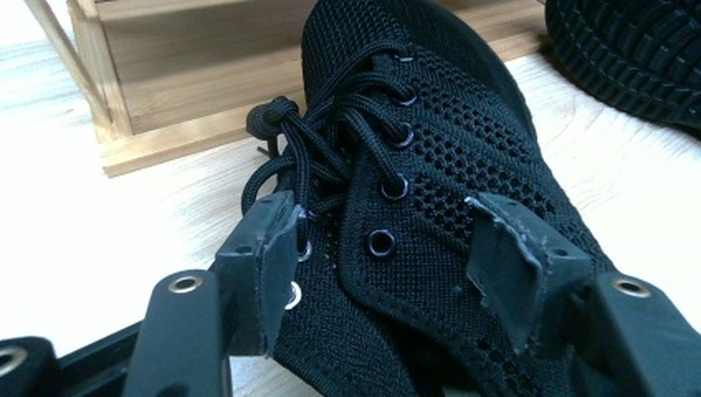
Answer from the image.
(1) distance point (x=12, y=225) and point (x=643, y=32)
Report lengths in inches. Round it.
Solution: 17 inches.
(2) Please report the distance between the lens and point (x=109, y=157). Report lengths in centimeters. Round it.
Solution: 21 centimeters.
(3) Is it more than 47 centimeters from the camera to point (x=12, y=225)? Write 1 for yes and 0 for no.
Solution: 0
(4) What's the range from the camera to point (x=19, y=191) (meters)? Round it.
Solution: 0.20 meters.
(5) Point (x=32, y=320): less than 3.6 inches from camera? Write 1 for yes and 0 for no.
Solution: 0
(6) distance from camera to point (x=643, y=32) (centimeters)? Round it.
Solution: 27 centimeters.
